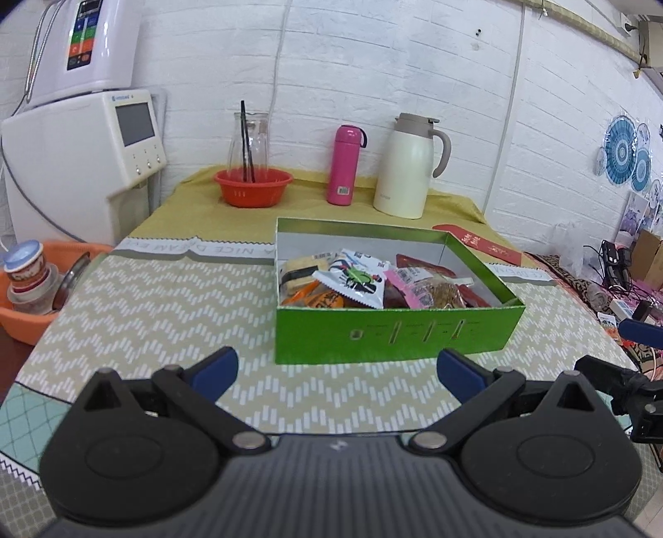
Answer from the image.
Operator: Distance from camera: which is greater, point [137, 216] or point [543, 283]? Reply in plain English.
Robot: That would be point [137, 216].
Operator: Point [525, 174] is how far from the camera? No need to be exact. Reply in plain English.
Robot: I'd estimate 33 inches.
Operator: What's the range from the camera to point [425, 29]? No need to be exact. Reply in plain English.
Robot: I'd say 23 inches.
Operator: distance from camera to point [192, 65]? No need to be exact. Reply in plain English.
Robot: Around 22 inches.
